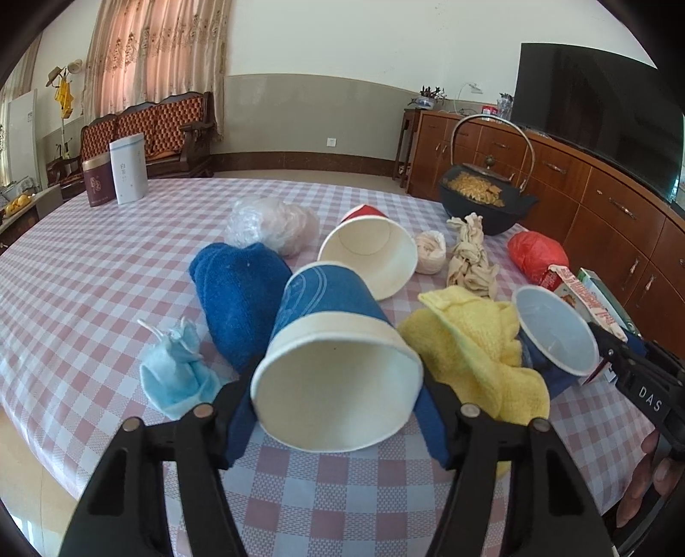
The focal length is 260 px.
- Which one is farther, camera-wise: the point at (x=500, y=248) or the point at (x=399, y=462)?
- The point at (x=500, y=248)
- How far does the camera sit from the crumpled light-blue mask? (Unit: centimeters) No need to be exact.
- Around 9 centimeters
- i need the depth for the point at (x=455, y=287)
(Unit: centimeters) No need to be exact.
- Around 13 centimeters
- Which is the closer of the two, the point at (x=190, y=118) or the blue towel?
- The blue towel
- Is there a yellow cloth in this image? Write 1 for yes and 0 for no.
- 1
- Where in the image do you see a blue paper cup, and how far from the camera (in centimeters)?
- (x=330, y=326), 8 centimeters
